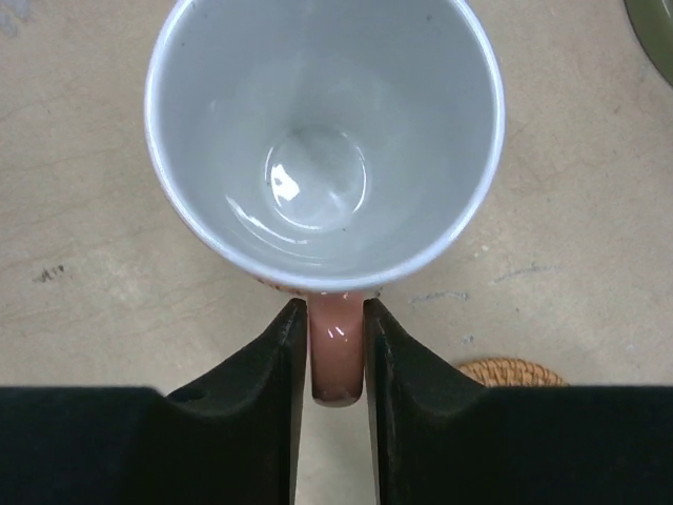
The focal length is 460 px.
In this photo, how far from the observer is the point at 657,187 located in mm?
219

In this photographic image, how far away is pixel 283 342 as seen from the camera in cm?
9.9

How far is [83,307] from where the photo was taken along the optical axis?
0.208 metres

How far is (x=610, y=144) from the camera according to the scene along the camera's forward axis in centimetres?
21.8

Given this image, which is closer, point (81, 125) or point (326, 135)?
point (326, 135)

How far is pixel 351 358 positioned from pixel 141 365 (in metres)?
0.133

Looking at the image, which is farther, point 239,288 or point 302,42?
point 239,288

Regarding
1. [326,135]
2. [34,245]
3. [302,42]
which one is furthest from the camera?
[34,245]

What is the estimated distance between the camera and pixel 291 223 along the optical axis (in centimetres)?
16.0

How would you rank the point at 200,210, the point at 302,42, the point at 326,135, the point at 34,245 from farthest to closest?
1. the point at 34,245
2. the point at 326,135
3. the point at 302,42
4. the point at 200,210

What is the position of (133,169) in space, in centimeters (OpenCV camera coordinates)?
(-9.3, -3.7, 20.8)

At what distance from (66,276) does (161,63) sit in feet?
0.478

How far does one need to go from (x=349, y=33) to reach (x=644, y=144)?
0.173 metres

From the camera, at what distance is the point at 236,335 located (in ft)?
0.690

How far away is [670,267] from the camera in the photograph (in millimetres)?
220

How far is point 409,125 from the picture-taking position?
5.27 inches

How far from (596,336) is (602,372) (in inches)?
0.72

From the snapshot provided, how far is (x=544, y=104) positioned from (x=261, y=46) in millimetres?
152

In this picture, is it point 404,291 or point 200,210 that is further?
point 404,291

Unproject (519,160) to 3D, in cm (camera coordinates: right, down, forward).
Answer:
(8.7, -4.4, 21.6)

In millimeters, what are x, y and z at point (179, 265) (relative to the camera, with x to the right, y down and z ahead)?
(-72, 6, 209)

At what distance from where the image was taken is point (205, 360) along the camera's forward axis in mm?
210

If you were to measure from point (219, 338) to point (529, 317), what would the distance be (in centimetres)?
14.7
